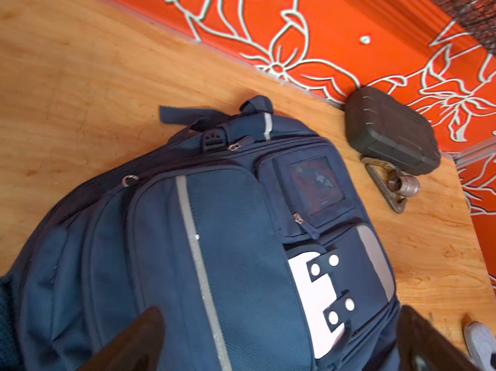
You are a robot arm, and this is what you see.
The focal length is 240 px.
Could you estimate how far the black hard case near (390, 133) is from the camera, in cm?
The black hard case near (390, 133) sits about 50.8cm away.
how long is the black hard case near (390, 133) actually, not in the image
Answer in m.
Estimated 0.253m.
